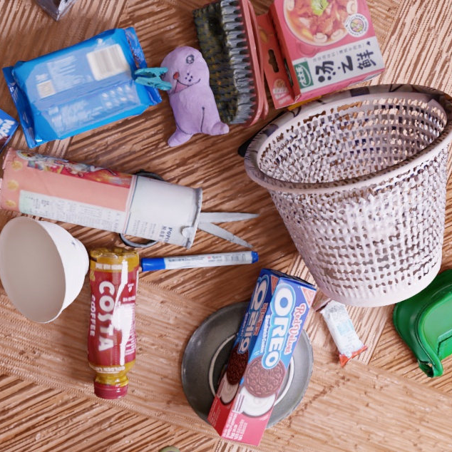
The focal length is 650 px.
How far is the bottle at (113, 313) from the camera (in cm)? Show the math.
Opposite edges: (114, 247), (112, 399)
Actual size ≈ 17.8 cm
Size in the image = √((114 − 112)² + (399 − 247)²) = 152 px
Distance from the camera = focal length × actual size ÷ size in the image = 650 × 17.8 ÷ 152 = 76.1 cm
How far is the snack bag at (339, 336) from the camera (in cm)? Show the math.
Opposite edges: (325, 299), (354, 357)
Actual size ≈ 8.4 cm
Size in the image = √((354 − 325)² + (357 − 299)²) = 65 px
Distance from the camera = focal length × actual size ÷ size in the image = 650 × 8.4 ÷ 65 = 84.0 cm
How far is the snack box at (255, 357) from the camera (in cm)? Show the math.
Opposite edges: (290, 275), (232, 439)
Actual size ≈ 21.1 cm
Size in the image = √((290 − 232)² + (439 − 275)²) = 174 px
Distance from the camera = focal length × actual size ÷ size in the image = 650 × 21.1 ÷ 174 = 78.8 cm
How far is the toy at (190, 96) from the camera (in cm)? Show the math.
Opposite edges: (181, 46), (203, 134)
Actual size ≈ 10.4 cm
Size in the image = √((203 − 181)² + (134 − 46)²) = 91 px
Distance from the camera = focal length × actual size ÷ size in the image = 650 × 10.4 ÷ 91 = 74.3 cm
